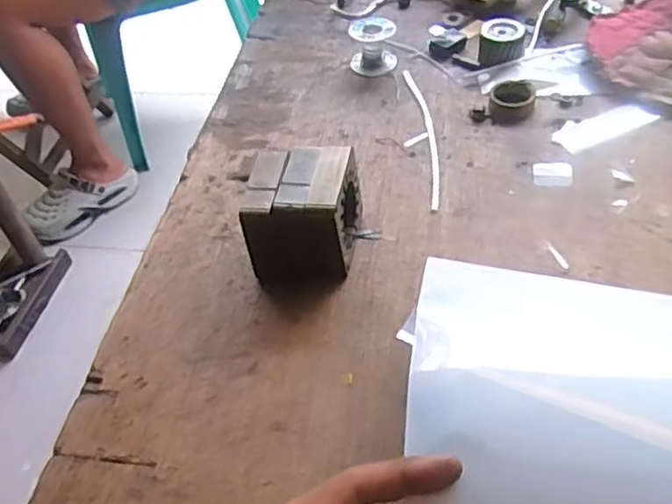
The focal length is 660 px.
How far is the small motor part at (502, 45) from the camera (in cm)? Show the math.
Edges: (501, 17), (501, 64)
Physical span ~ 4.8 cm
Span in the image = 64 - 17 = 47 px
Depth = focal length * physical span / span in the image = 660 * 4.8 / 47 = 67.4 cm
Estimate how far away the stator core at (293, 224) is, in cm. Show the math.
Edges: (300, 147), (300, 280)
Physical span ~ 10.1 cm
Span in the image = 280 - 147 = 133 px
Depth = focal length * physical span / span in the image = 660 * 10.1 / 133 = 50.1 cm
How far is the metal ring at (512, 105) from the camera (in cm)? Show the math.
Edges: (488, 102), (535, 102)
Physical span ~ 4.5 cm
Span in the image = 535 - 488 = 47 px
Depth = focal length * physical span / span in the image = 660 * 4.5 / 47 = 63.2 cm
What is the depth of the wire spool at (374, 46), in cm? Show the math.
Edges: (372, 16), (372, 77)
Physical span ~ 6.4 cm
Span in the image = 77 - 16 = 61 px
Depth = focal length * physical span / span in the image = 660 * 6.4 / 61 = 69.2 cm
